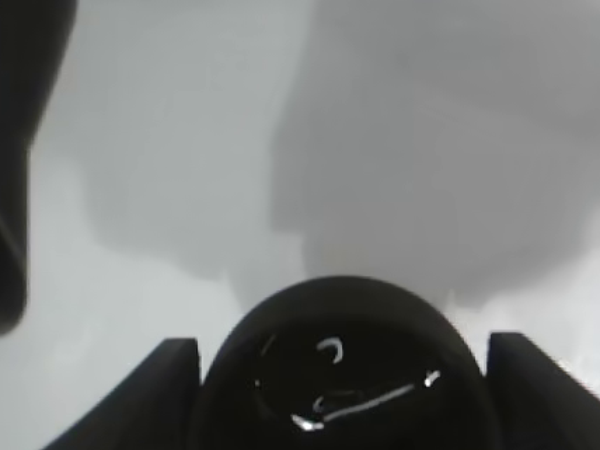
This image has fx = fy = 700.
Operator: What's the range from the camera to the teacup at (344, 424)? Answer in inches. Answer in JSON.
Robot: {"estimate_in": 5.4}
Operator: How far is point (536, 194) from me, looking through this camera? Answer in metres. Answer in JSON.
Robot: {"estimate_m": 0.146}
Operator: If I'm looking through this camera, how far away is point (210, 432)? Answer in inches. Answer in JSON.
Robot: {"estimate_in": 4.9}
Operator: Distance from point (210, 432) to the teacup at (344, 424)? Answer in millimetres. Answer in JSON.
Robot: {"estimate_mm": 27}
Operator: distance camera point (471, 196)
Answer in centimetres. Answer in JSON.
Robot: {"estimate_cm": 14.8}
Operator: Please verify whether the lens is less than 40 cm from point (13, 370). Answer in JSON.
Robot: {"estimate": true}
